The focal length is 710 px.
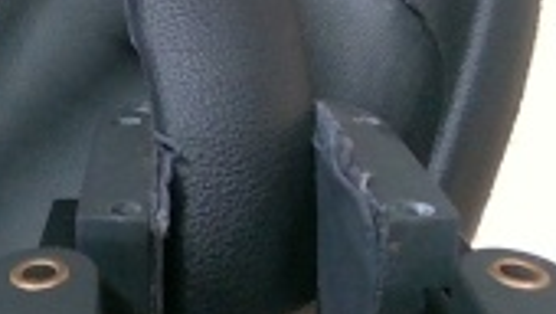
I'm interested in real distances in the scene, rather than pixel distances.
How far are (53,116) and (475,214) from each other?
9.5 cm

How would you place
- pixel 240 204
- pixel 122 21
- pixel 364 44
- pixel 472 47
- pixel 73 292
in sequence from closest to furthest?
pixel 73 292, pixel 240 204, pixel 472 47, pixel 364 44, pixel 122 21

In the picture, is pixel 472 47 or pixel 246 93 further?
pixel 472 47

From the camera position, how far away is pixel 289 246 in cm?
9.2

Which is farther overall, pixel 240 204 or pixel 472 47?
pixel 472 47

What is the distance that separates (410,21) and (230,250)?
6.7 centimetres

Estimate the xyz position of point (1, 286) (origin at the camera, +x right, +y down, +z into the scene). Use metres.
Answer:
(-0.027, 0.013, 0.066)

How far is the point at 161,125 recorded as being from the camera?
91mm

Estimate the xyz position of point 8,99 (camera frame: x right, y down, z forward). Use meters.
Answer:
(-0.065, -0.014, 0.165)

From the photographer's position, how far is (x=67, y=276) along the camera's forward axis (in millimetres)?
69

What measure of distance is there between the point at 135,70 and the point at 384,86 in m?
0.06

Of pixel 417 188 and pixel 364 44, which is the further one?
pixel 364 44

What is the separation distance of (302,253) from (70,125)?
0.09 meters

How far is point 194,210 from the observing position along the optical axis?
8.8 cm

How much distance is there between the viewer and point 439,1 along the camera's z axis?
0.13m

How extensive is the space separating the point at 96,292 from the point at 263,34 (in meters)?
0.04

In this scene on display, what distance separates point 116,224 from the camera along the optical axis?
7.4 centimetres

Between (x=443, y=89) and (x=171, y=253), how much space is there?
0.06m

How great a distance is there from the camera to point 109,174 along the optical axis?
82 millimetres

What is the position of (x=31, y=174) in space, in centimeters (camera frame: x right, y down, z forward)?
(-5.7, 0.4, 16.0)

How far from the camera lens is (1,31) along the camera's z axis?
170 mm

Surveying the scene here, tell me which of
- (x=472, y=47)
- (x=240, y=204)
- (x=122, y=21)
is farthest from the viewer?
(x=122, y=21)

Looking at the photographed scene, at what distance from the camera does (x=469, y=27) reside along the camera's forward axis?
4.71 inches
